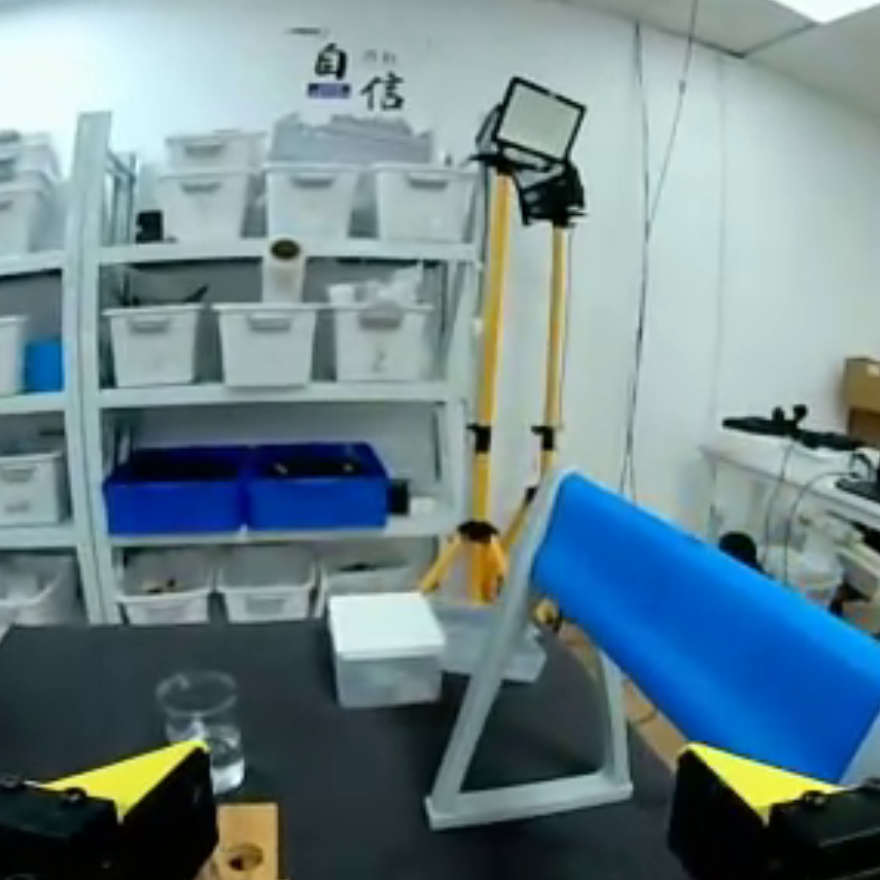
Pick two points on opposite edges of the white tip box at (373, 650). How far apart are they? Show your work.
Actual span ~ 10.8 cm
Edges: (333, 652), (447, 647)
Span in pixels = sqrt((447 - 333)**2 + (652 - 647)**2) = 114 px
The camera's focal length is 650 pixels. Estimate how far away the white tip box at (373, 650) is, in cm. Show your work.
Distance from the camera = focal length * actual span / span in pixels = 650 * 10.8 / 114 = 61.6 cm
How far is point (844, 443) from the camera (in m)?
1.962
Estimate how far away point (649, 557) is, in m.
0.287
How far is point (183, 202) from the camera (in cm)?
165.0
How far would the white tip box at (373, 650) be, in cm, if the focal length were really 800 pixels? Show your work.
Distance from the camera = focal length * actual span / span in pixels = 800 * 10.8 / 114 = 75.8 cm
